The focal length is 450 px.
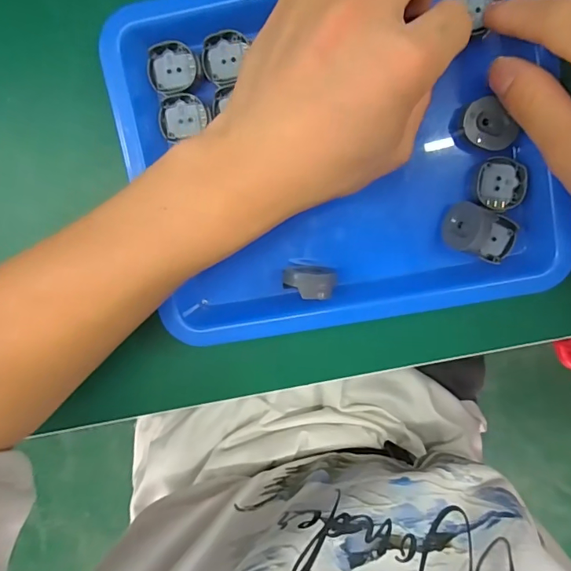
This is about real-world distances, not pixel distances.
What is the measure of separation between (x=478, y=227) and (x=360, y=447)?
0.706 ft

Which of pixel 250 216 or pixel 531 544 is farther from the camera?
pixel 531 544

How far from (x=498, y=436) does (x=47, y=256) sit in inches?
41.74

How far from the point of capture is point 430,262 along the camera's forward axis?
24.9cm

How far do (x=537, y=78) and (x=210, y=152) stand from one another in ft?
0.472

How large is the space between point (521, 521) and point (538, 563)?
23 millimetres

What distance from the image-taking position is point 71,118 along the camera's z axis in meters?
0.257

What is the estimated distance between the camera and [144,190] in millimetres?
187

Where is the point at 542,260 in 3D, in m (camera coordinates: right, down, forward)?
(0.134, -0.013, 0.227)

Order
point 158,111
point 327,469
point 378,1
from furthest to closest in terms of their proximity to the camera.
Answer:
point 327,469 > point 158,111 > point 378,1

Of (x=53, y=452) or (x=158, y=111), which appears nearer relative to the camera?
(x=158, y=111)

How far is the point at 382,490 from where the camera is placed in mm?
272

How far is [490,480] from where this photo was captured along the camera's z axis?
29.0 centimetres

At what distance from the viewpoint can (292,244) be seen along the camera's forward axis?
10.20 inches

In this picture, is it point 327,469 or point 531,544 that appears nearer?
point 531,544

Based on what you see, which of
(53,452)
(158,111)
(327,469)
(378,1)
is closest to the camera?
(378,1)

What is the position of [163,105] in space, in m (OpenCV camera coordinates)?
(-0.065, -0.096, 0.239)

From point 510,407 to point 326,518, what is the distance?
905 millimetres

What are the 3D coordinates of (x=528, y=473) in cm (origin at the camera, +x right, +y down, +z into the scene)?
(54.6, 41.9, 100.6)

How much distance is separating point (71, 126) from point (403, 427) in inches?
12.82

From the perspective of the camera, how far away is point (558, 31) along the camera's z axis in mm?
166

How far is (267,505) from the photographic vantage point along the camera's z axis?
298mm

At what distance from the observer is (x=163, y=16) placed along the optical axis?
0.727ft
